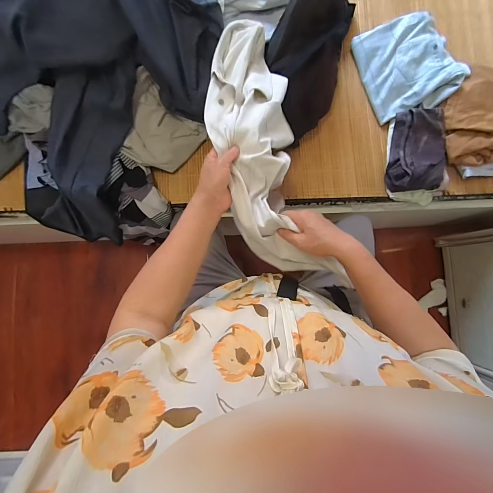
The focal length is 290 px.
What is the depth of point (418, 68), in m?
0.705
